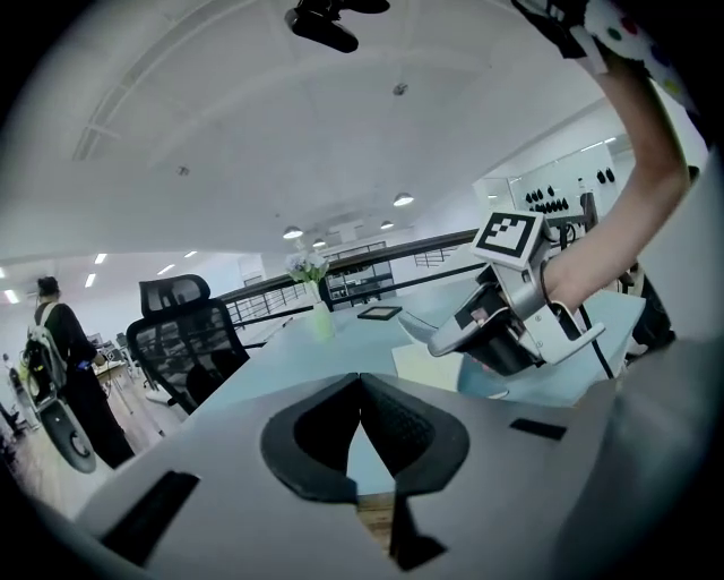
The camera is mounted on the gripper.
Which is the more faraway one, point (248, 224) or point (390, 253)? Point (248, 224).
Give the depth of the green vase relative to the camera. 0.53m.
